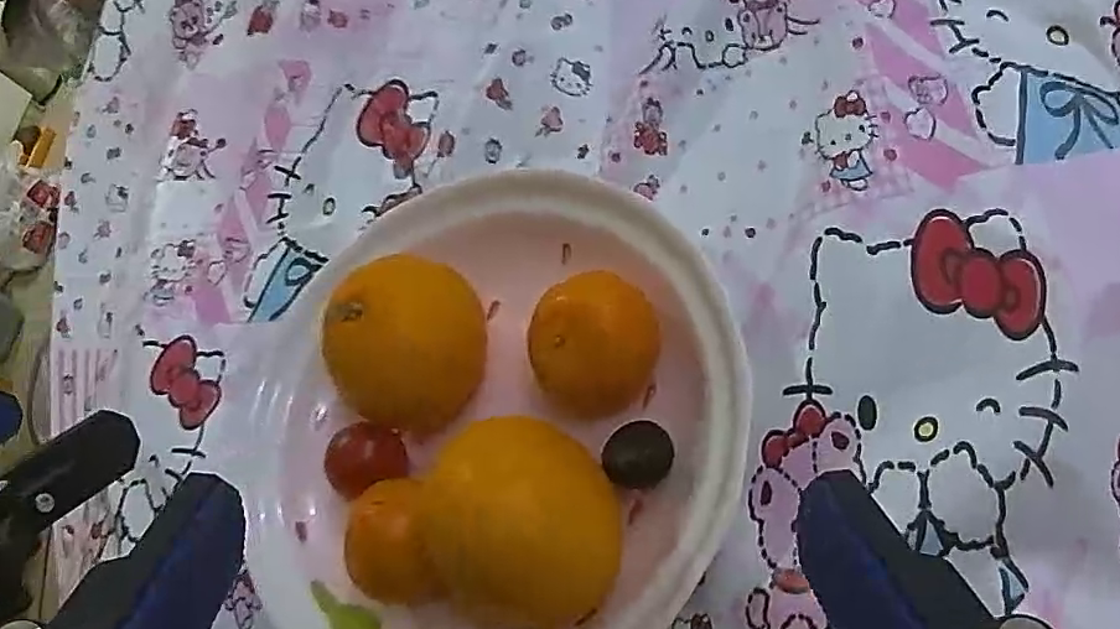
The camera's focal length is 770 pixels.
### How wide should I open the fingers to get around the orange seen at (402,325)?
Maybe 59 mm.

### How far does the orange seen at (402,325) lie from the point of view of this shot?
Close to 253 mm.

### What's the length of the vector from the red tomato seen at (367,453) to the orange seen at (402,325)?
About 50 mm, straight-line.

